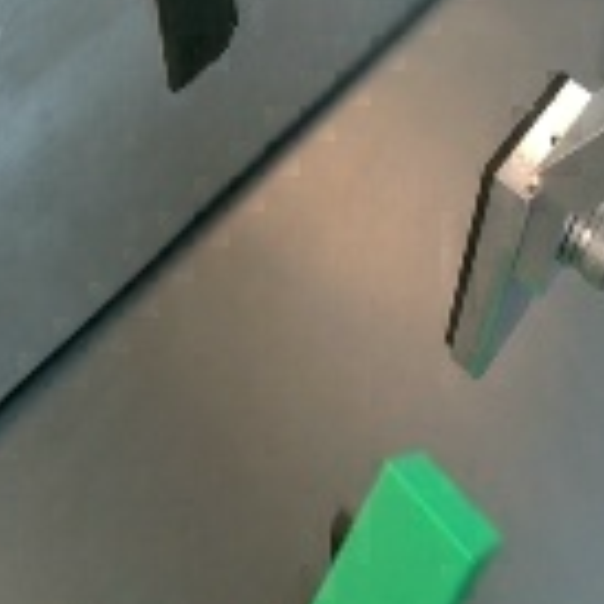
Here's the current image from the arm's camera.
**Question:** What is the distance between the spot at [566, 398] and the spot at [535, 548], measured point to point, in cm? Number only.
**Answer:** 5.5

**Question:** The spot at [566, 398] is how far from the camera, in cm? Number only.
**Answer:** 30.0

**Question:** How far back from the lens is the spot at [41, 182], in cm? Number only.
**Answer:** 31.3

